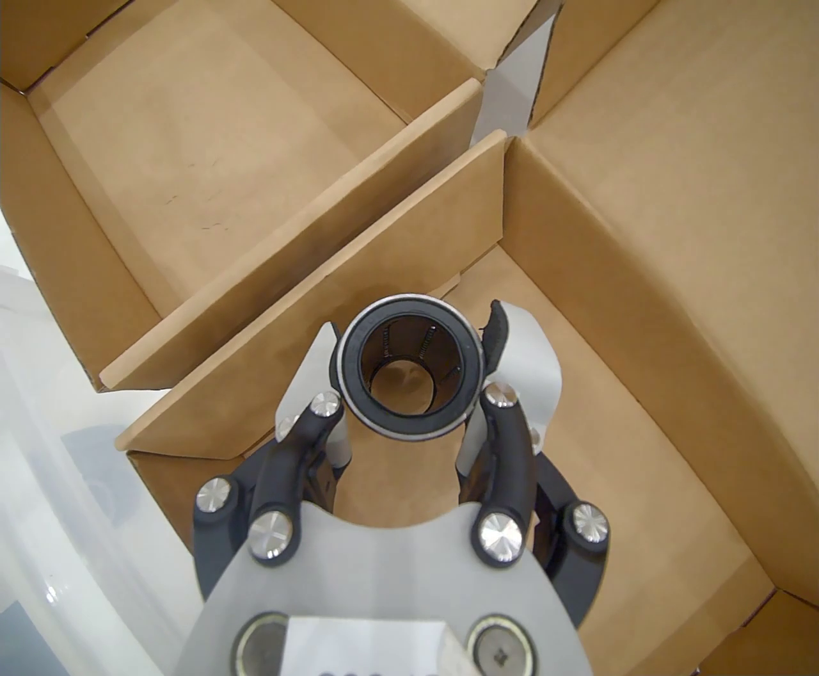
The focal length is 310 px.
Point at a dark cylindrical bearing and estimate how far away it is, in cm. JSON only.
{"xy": [419, 329], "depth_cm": 11.6}
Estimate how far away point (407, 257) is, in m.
0.140
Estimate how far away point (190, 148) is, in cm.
20.0
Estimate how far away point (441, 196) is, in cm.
12.6
